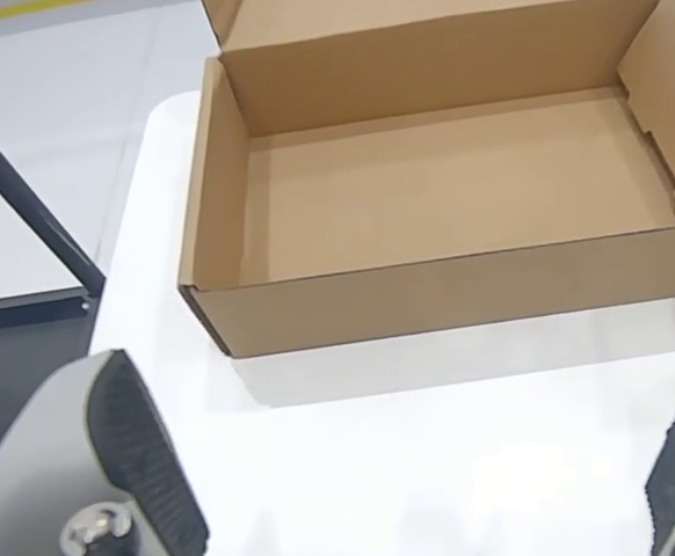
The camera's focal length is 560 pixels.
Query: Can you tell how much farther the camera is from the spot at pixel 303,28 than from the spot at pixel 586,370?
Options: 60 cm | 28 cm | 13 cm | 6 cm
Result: 13 cm
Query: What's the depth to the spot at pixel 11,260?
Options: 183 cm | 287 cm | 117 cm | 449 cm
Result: 117 cm
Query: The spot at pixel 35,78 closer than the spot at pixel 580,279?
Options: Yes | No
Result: No
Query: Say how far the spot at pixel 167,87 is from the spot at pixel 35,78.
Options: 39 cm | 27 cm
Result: 39 cm
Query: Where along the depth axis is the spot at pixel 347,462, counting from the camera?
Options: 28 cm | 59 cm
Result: 28 cm
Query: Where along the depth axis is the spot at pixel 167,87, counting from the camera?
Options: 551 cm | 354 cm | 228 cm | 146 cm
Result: 146 cm
